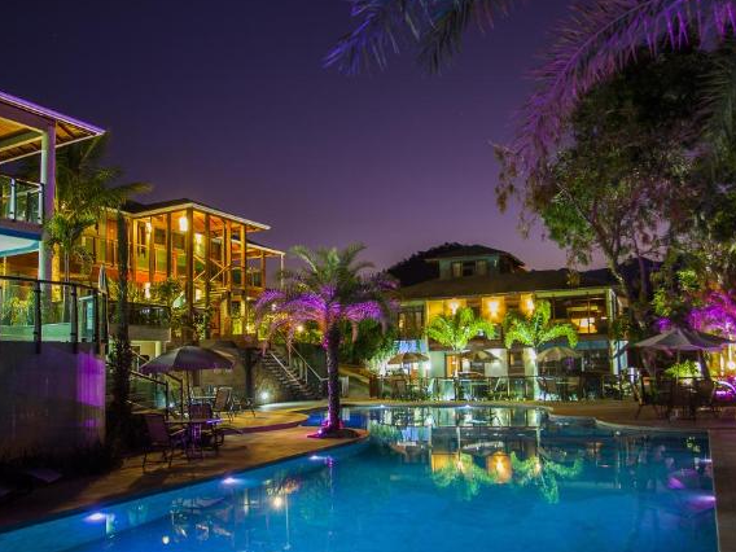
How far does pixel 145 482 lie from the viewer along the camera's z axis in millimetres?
10259

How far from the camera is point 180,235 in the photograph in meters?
32.0

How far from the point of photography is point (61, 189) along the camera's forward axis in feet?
68.1

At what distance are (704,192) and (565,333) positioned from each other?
13277 mm

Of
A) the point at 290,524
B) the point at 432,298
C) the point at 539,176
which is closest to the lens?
the point at 539,176

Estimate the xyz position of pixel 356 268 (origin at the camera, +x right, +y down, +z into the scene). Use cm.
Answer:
(-25, -15, 1611)

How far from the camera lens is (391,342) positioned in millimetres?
32771

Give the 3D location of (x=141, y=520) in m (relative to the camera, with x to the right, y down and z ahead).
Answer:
(-3.29, 3.59, 9.27)

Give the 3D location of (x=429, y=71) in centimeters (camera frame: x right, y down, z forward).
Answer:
(45, -146, 468)

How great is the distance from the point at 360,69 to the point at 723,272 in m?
19.8

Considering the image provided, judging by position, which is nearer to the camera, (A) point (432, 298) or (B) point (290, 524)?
(B) point (290, 524)

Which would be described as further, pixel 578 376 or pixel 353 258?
pixel 578 376

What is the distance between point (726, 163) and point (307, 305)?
11.3 meters

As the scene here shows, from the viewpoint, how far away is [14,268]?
2307 cm

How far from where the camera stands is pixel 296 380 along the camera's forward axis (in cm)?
2794

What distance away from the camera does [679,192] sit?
1969cm

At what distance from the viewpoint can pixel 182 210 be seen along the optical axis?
28.6m

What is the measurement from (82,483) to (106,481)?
0.37 metres

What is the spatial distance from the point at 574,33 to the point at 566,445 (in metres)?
11.6

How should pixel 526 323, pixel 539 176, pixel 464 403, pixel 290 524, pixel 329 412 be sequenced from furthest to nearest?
pixel 526 323 > pixel 464 403 > pixel 329 412 > pixel 290 524 > pixel 539 176

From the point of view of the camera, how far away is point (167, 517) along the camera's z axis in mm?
9541

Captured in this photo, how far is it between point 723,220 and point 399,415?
40.3 ft

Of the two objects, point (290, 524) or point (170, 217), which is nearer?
point (290, 524)
